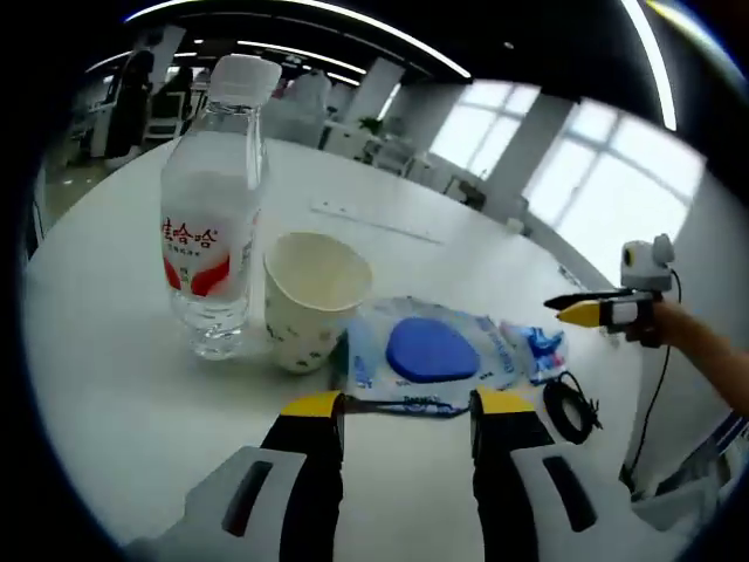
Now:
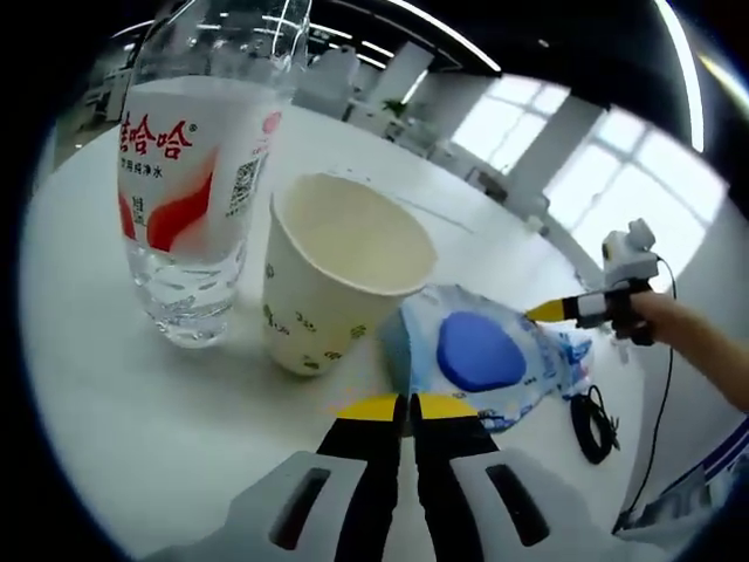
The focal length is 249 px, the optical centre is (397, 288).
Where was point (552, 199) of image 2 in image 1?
[531, 199]
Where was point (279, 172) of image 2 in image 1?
[264, 215]
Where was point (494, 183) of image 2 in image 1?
[474, 189]
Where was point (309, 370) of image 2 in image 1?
[301, 368]
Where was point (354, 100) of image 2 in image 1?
[330, 121]
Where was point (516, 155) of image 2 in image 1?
[493, 159]
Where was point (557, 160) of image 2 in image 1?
[534, 159]
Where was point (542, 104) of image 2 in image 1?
[514, 106]
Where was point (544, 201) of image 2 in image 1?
[523, 202]
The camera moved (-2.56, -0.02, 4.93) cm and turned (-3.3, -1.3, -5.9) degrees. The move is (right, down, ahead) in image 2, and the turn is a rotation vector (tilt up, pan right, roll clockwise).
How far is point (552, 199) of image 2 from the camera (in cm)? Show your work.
In image 1: (531, 199)
Lens distortion: too large to triangulate
Depth by eye ≈ 222.7 cm
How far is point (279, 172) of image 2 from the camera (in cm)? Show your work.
In image 1: (264, 215)
Lens distortion: too large to triangulate
Depth by eye ≈ 24.7 cm
